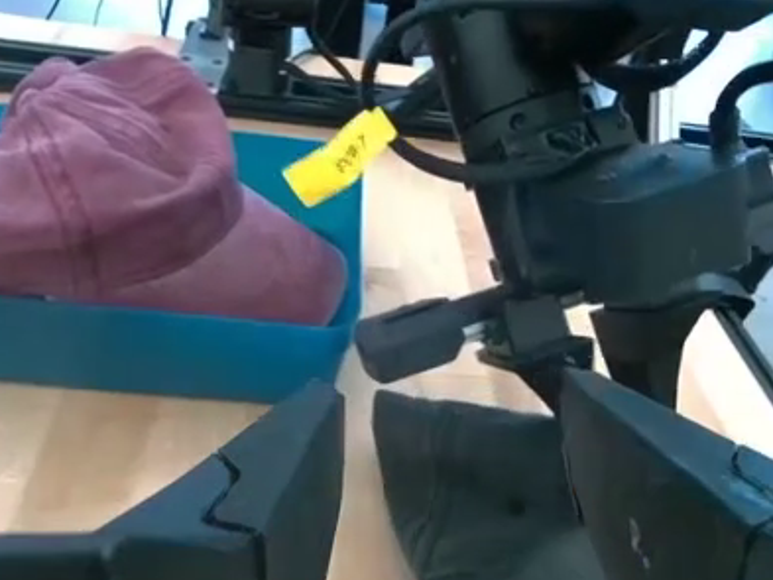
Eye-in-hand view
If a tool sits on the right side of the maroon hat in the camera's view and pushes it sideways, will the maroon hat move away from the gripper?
yes
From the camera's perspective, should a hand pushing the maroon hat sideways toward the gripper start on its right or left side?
left
